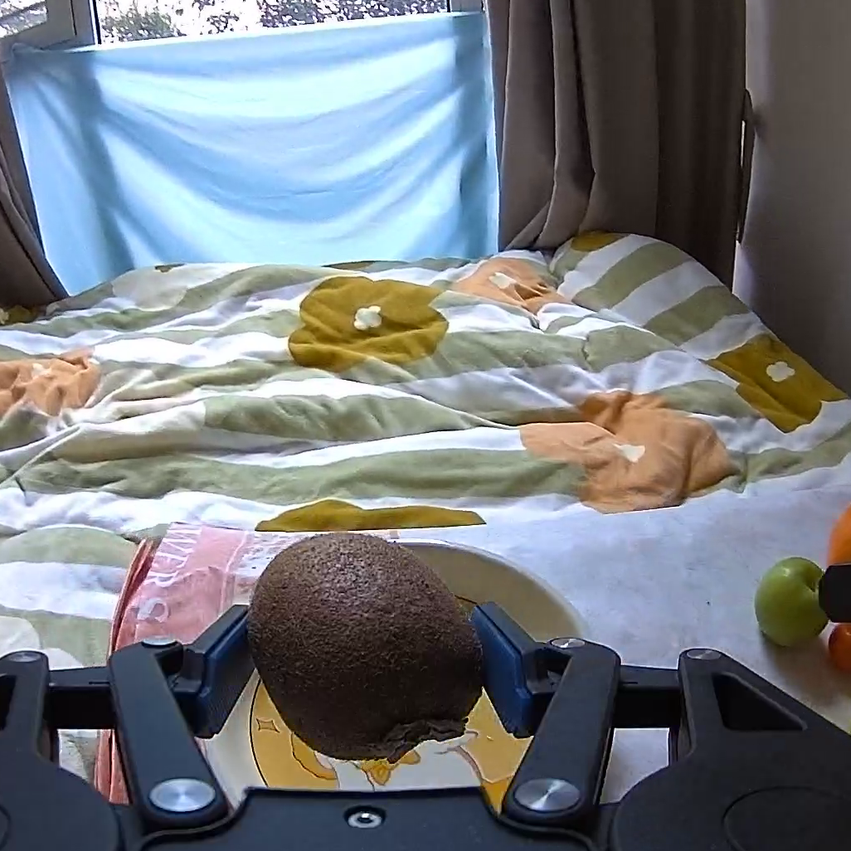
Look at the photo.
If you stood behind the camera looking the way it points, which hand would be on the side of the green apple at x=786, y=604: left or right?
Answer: Right.
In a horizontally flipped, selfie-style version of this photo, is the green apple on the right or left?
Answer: Left.
